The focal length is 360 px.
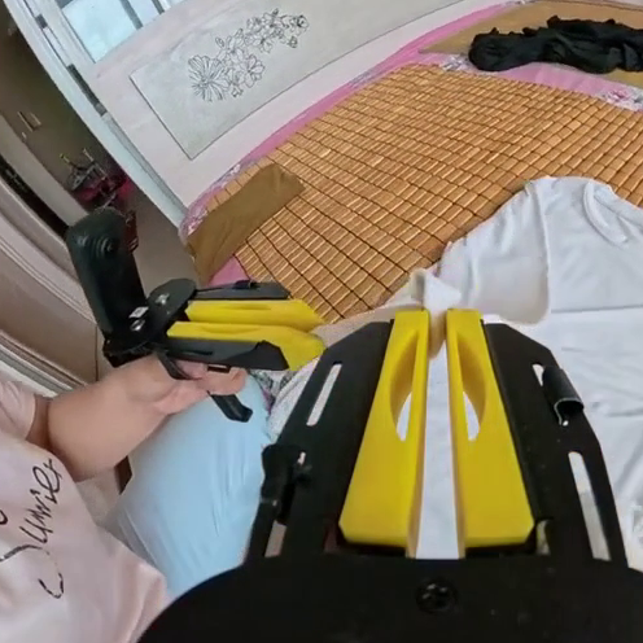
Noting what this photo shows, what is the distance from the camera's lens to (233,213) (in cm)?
88.3

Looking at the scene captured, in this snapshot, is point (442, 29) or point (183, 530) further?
point (442, 29)

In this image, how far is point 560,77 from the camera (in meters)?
0.648

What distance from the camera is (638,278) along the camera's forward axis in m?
0.346

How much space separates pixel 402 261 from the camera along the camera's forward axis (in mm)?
558

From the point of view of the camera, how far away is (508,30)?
90.7cm

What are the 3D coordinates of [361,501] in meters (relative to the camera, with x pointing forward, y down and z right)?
(0.065, 0.034, 0.006)

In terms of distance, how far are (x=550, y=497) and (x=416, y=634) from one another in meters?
0.035

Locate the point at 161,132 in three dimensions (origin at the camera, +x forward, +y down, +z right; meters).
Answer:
(0.991, -0.542, -0.514)

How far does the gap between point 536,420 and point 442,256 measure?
0.483 meters

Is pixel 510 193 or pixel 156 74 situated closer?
pixel 510 193

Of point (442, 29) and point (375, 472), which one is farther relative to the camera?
point (442, 29)

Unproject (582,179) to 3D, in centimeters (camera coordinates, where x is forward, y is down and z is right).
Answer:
(44.4, -23.0, 40.0)

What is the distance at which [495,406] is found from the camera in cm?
7.4

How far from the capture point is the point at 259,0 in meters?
0.859

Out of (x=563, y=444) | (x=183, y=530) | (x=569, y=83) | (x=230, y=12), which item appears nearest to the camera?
(x=563, y=444)

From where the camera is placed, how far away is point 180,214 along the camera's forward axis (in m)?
1.192

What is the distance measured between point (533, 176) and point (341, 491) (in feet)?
2.090

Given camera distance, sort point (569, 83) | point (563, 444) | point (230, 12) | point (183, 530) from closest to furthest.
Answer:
point (563, 444) → point (183, 530) → point (569, 83) → point (230, 12)

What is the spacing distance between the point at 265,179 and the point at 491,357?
901mm

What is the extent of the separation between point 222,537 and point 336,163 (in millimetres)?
778

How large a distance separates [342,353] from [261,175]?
2.997ft

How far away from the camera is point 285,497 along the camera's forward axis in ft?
0.229
